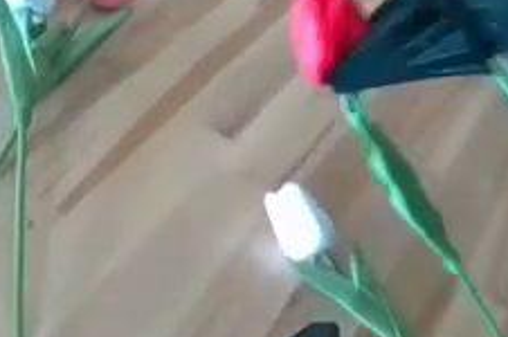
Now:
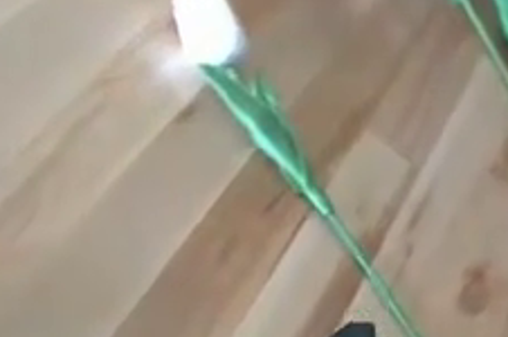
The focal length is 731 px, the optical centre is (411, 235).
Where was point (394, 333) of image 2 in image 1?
out of view
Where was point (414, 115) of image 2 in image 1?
[506, 261]
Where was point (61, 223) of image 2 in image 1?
out of view
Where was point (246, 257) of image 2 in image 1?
out of view
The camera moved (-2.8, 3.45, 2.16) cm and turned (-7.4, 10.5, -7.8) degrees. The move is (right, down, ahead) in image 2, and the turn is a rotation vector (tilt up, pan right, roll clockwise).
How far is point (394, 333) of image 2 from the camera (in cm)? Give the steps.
Same point in image 1: out of view, so can't triangulate
Depth by eye ≈ 39.7 cm
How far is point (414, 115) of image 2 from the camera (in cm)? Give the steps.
Same point in image 1: (506, 261)
Lens distortion: small
Without the rotation = (506, 261) rotated by (7.4, -10.5, 7.8) degrees = (374, 170)
Parallax in y = 170 - 115 = 55 px
Pixels from centre = 170 - 235 = -65 px
Depth = (focal length * move down - pixels from centre * move ahead) / parallax = (731 * 3.45 - (-65) * 2.16) / 55 = (2521.95 - (-140.4)) / 55 = 2662.35 / 55 = 48.4 cm
